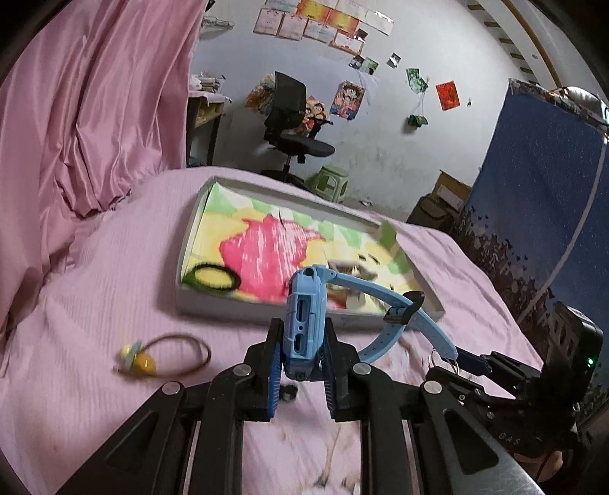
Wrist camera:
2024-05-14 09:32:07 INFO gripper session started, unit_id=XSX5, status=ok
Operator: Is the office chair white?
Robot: No, the office chair is black.
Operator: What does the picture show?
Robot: A black gripper holds a light blue strap-like object over a pink cloth with a shallow tray and hair ties, in a room with an office chair and pictures on the wall.
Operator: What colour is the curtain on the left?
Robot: Pink.
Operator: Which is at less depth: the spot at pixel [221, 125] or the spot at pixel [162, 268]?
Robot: Pretty sure it's the spot at pixel [162, 268].
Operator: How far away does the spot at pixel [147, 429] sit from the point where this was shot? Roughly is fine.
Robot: Roughly 5 cm.
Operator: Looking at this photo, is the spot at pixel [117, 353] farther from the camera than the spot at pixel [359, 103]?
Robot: Nope.
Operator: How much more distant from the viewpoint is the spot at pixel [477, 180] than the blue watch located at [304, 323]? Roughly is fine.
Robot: Looks like 101 cm.
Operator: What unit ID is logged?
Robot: The logged unit ID is XSX5.
